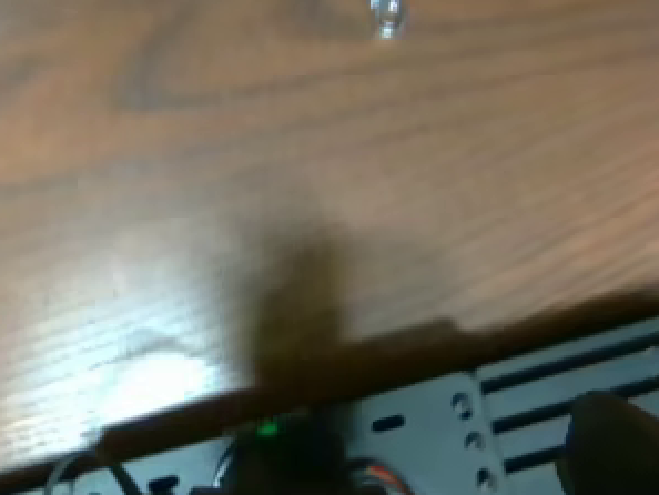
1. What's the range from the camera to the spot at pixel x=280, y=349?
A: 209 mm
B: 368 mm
B
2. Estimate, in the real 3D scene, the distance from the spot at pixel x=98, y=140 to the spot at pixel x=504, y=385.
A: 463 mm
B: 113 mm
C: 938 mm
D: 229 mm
D
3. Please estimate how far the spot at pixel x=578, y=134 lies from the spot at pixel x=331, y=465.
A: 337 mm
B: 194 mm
B
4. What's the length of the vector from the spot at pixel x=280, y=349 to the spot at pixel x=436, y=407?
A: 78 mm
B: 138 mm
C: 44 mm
A
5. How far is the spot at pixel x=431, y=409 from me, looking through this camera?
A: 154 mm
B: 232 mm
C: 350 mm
C
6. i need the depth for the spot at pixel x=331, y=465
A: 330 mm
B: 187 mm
A
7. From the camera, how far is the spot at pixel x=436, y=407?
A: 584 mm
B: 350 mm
B
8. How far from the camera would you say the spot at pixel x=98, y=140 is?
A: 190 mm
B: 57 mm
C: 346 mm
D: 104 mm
C
